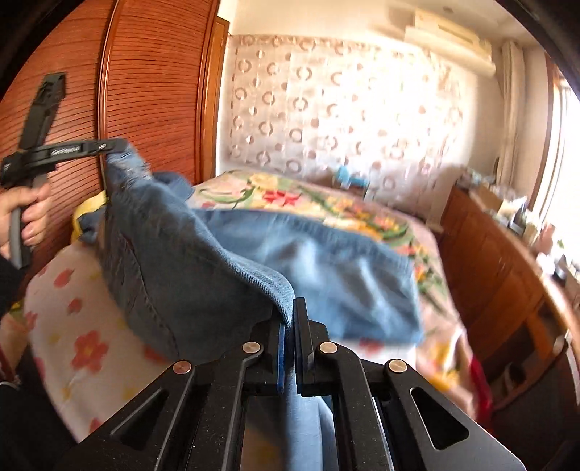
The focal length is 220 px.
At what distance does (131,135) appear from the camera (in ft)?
2.435

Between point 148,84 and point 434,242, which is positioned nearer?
point 148,84

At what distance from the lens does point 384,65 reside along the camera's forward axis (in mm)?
1290

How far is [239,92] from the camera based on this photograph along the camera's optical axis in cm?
176.6

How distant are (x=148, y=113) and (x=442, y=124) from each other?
209.0cm

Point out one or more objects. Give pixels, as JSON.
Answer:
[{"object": "pants", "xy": [225, 261]}, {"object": "white flowered sheet", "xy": [69, 290]}]

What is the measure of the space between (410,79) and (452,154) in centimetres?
73.4

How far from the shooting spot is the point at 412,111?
1.416 meters

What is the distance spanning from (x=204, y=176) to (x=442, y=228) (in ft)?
6.484

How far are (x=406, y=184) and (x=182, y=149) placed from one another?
1762 millimetres

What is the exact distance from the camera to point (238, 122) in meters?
1.933

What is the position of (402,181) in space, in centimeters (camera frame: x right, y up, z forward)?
(100.9, 59.9, 174.1)

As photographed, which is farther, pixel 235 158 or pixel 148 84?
pixel 235 158

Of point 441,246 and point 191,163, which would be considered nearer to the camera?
point 191,163

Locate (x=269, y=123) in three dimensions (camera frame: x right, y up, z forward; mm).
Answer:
(-163, 1169, 1861)

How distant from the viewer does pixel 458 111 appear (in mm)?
1243

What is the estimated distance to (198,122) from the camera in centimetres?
112.7

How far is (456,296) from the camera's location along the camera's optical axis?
1.227 meters
